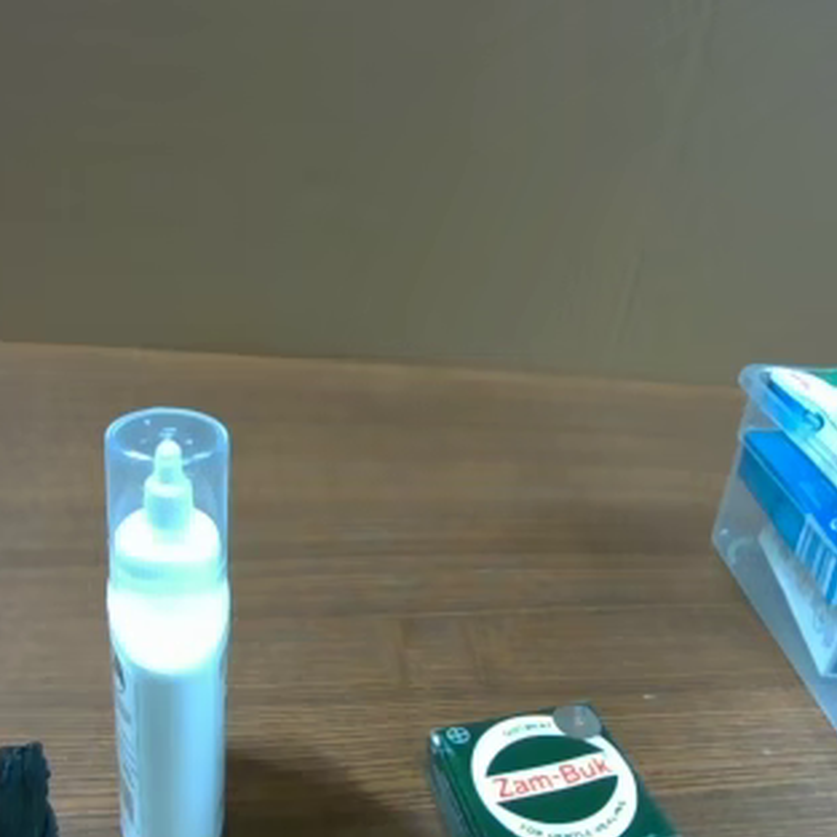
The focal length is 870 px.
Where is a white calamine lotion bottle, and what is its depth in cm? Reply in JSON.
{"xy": [167, 442], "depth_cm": 20.7}
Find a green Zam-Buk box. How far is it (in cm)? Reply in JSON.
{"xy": [554, 816], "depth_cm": 27.4}
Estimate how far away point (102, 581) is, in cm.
37.5
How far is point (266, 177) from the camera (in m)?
0.55
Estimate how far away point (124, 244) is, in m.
0.55
